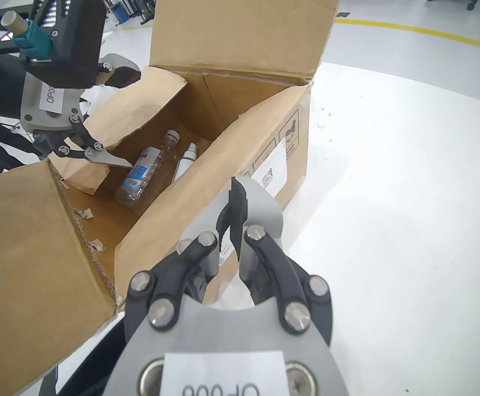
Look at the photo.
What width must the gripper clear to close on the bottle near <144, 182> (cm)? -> 6.0 centimetres.
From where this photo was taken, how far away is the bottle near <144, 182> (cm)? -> 32.2 centimetres.
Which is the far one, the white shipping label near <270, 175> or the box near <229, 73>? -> The box.
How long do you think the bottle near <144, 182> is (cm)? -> 16.6 centimetres.
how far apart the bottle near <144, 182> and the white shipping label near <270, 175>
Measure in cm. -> 24.2 centimetres.
